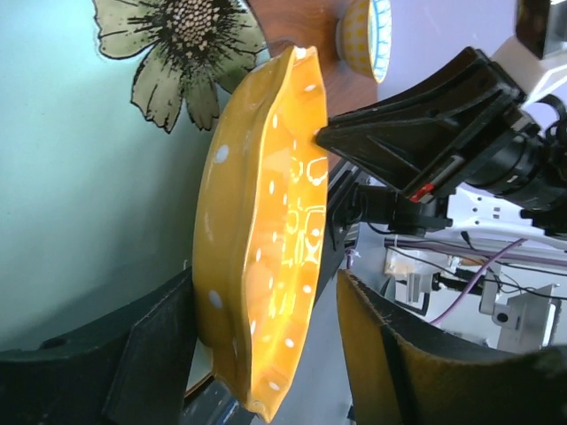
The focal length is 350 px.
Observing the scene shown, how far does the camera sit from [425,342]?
0.072 m

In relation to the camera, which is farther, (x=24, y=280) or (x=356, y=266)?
(x=356, y=266)

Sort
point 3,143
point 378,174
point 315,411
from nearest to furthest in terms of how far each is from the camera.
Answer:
point 3,143 → point 378,174 → point 315,411

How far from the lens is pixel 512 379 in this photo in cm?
3.8

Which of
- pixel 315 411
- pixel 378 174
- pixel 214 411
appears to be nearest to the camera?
pixel 378 174

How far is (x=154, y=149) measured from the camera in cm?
15.1

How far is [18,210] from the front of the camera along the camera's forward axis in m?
0.100

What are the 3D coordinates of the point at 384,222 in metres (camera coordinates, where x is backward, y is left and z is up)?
(-0.549, -0.152, -0.012)

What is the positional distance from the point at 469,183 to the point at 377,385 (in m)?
0.242

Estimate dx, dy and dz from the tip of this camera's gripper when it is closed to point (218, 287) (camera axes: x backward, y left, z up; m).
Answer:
(0.029, 0.016, 0.000)

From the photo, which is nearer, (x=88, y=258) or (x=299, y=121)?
(x=88, y=258)

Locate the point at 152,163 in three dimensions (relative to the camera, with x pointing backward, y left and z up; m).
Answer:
(-0.150, 0.060, 0.023)

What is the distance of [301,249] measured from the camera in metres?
0.269

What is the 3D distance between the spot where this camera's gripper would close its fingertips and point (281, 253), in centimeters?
10.0

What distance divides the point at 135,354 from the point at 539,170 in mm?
298

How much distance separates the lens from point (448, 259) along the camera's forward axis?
87.8cm

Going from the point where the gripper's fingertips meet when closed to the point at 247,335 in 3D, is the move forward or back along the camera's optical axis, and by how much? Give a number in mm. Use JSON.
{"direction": "back", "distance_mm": 28}

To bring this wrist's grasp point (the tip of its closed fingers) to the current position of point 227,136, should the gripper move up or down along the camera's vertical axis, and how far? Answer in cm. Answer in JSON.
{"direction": "up", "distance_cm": 5.5}

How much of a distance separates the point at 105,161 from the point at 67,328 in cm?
6.1

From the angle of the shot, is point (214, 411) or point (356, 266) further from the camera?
point (356, 266)

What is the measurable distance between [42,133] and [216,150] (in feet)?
0.181

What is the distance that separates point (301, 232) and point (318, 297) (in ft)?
0.828

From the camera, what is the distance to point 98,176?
127 mm

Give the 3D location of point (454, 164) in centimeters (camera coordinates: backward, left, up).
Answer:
(-23.8, -11.4, 3.5)

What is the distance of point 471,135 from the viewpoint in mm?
226

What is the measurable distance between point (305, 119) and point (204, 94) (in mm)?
87

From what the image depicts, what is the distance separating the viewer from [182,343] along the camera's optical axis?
111 millimetres
